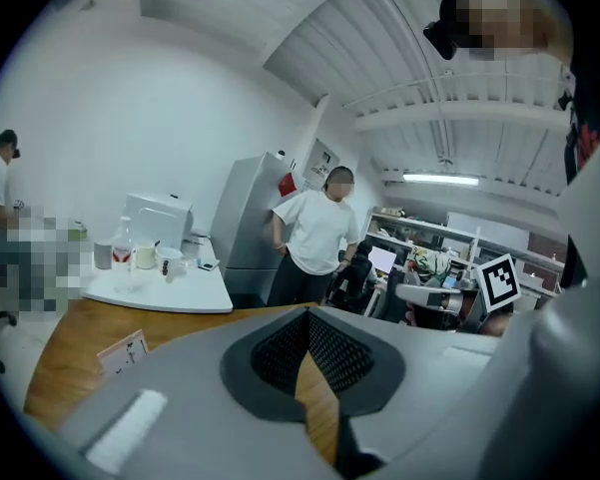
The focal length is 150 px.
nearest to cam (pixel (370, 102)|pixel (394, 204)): pixel (370, 102)
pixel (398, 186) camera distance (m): 3.26
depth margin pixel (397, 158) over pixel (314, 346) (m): 2.43
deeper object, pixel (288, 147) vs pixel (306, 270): pixel (288, 147)
